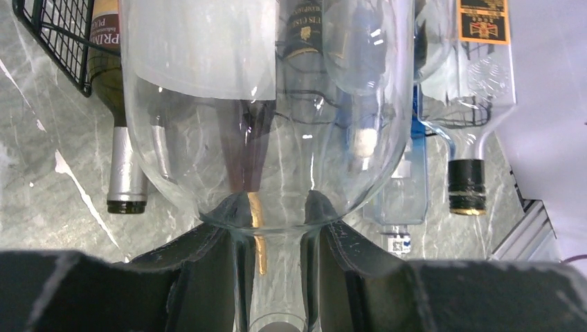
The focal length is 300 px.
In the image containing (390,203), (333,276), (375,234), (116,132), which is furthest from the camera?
(375,234)

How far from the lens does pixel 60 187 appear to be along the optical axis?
261 millimetres

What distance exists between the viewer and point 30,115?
0.835 feet

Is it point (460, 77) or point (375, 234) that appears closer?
point (460, 77)

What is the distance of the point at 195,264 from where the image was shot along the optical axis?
6.7 cm

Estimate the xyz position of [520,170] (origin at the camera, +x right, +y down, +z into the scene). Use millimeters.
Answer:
(461, 5, 599)

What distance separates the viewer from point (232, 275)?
0.106m

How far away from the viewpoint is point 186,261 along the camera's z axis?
0.222 ft

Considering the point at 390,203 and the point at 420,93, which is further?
the point at 390,203

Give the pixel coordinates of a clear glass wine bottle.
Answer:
(266, 104)

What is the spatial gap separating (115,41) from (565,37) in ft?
1.973

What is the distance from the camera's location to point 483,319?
0.030m

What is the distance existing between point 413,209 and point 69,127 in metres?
0.351

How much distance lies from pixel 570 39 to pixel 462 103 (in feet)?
1.202

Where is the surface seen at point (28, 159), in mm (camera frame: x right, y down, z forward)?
(-225, -7, 252)

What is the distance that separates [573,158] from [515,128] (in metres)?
0.101

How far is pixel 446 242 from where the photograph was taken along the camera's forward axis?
0.473m

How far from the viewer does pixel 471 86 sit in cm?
24.5
